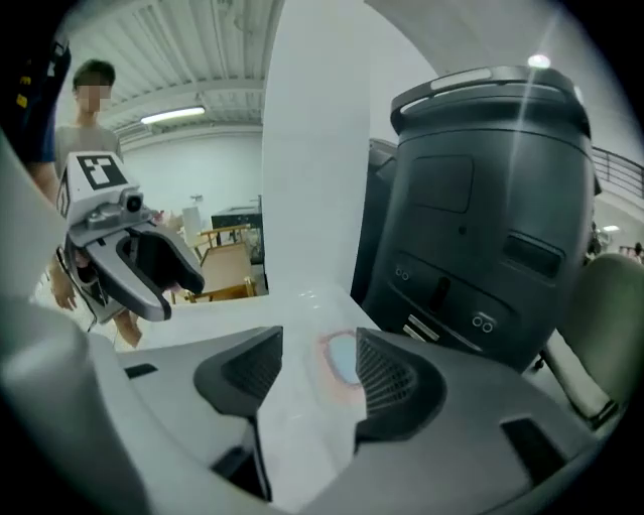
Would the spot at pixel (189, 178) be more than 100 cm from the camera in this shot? yes
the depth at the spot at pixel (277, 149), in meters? 0.248 m
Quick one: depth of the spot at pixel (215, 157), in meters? 2.639 m
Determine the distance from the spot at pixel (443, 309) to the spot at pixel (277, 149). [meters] 0.500 m
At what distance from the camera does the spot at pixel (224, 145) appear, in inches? 102.6 in
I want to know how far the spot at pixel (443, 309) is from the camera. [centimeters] 29.1 cm
